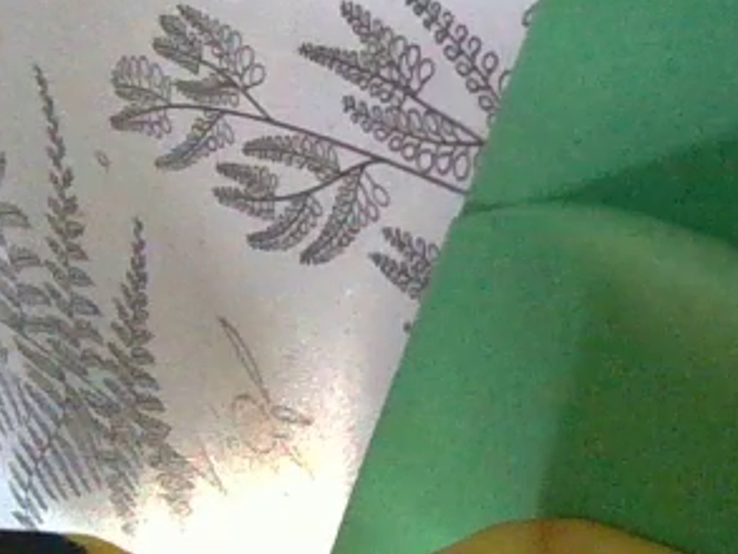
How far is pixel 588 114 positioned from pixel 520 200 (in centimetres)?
1.1

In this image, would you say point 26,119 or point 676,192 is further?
point 26,119

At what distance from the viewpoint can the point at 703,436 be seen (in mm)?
73

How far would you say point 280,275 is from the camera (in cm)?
11.5

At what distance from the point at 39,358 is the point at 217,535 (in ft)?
0.160

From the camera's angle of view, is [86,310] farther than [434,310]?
Yes

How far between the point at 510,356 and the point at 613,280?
0.051ft

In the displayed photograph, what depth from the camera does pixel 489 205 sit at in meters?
0.087

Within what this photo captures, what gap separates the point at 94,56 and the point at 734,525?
9.8cm

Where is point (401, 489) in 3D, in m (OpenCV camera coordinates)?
(0.004, 0.023, 0.108)

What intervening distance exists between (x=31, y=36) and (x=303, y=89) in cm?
5.8

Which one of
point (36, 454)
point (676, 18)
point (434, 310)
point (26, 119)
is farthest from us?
point (36, 454)

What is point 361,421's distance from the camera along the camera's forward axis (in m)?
0.112

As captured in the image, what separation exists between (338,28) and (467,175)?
0.020m

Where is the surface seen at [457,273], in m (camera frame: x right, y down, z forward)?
(0.008, 0.000, 0.092)

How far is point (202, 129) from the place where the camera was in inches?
4.65

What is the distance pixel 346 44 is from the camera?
9.6 cm

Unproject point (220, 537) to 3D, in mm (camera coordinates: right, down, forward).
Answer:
(-20, 36, 144)

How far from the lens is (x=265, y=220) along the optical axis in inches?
4.49

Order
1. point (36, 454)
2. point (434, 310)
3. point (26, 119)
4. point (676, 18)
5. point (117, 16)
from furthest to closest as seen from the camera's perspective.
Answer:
point (36, 454)
point (26, 119)
point (117, 16)
point (434, 310)
point (676, 18)

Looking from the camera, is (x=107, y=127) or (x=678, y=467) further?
(x=107, y=127)

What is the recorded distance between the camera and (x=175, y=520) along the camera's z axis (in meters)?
0.153

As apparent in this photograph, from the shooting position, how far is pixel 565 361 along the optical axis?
83 millimetres
